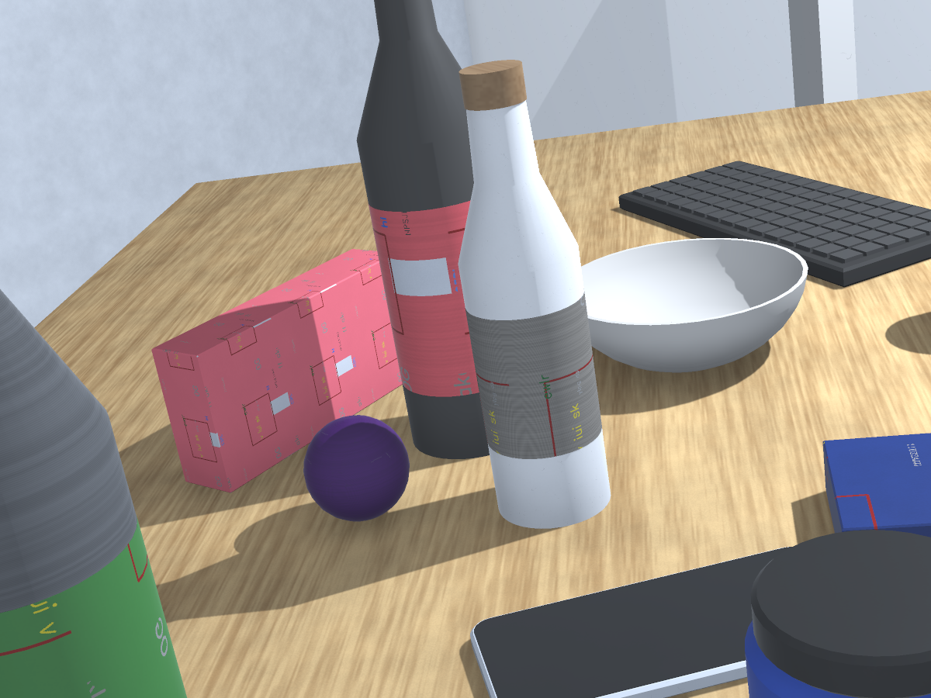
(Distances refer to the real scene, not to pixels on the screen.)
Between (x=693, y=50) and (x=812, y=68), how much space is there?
1.49 meters

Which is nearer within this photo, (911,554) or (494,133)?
(911,554)

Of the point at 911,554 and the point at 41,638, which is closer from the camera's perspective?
the point at 41,638

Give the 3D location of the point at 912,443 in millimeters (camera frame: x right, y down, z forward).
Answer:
(216, 46, 651)

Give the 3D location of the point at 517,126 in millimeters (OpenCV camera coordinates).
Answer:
(24, -104, 628)

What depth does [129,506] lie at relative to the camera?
42.0cm

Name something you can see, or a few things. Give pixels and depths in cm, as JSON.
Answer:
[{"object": "keyboard", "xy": [792, 219], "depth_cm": 103.8}, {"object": "box", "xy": [278, 370], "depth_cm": 80.1}]

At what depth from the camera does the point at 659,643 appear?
1.855 feet

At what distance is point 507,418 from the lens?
66.9cm

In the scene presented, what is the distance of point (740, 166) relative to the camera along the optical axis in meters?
1.20

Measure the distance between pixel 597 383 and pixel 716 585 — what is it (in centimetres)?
26.3

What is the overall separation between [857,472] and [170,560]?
0.36m

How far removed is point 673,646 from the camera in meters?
0.56

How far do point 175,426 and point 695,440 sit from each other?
0.30m

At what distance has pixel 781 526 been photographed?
2.141ft

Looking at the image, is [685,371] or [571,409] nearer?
[571,409]

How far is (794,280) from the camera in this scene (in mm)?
856

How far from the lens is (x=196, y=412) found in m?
0.77
